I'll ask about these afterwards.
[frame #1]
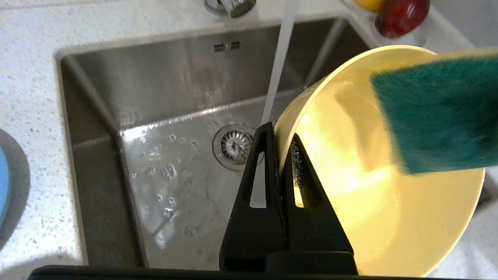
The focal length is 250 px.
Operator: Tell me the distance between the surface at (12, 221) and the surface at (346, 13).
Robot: 0.546 meters
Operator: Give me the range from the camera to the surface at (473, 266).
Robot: 0.301 meters
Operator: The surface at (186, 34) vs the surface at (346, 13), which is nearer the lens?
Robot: the surface at (186, 34)
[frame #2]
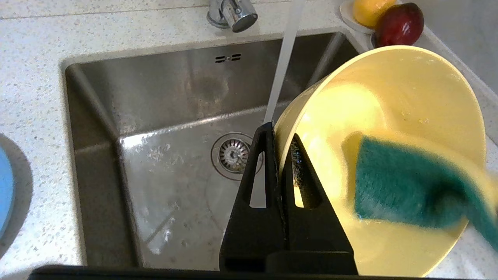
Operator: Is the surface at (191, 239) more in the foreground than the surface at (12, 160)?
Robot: no
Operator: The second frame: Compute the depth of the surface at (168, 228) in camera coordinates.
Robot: 0.441 meters
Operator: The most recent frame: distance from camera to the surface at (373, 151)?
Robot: 0.160 meters
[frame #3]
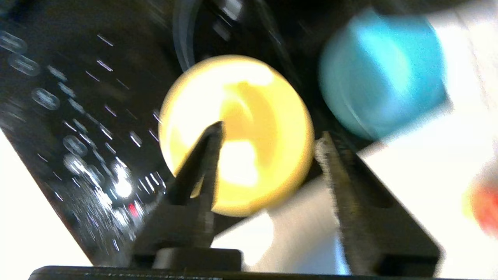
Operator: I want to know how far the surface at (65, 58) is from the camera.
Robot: 0.218 meters
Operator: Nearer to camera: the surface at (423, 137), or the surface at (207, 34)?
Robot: the surface at (207, 34)
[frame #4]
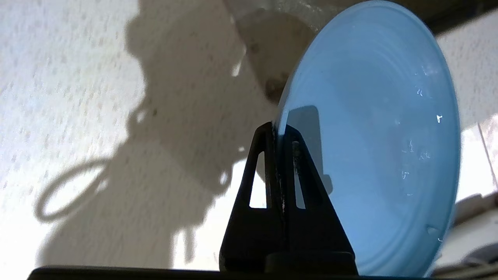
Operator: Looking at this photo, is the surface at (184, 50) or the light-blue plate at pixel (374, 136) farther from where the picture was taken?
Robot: the surface at (184, 50)
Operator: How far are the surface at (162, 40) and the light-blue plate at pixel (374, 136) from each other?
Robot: 0.194 meters
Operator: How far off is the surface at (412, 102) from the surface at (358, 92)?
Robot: 0.054 meters
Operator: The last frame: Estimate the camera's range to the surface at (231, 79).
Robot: 0.241 meters
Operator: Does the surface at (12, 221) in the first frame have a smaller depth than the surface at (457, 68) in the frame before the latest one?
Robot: yes
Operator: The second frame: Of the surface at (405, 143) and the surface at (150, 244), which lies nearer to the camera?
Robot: the surface at (405, 143)
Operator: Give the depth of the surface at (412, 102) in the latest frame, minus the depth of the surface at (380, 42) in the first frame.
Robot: -0.241 meters
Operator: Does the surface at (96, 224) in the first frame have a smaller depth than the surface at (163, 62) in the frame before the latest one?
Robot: no
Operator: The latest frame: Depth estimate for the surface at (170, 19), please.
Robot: 0.227 meters
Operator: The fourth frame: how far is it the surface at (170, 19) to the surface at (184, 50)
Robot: 0.029 meters
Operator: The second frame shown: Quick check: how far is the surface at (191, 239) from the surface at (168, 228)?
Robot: 0.044 meters
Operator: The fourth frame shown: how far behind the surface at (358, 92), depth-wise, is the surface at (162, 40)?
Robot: 0.077 meters
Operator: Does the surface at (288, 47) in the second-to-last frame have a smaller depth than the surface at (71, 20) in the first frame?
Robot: yes
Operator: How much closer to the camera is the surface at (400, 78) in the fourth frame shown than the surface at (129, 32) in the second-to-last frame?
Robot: 0.062 meters
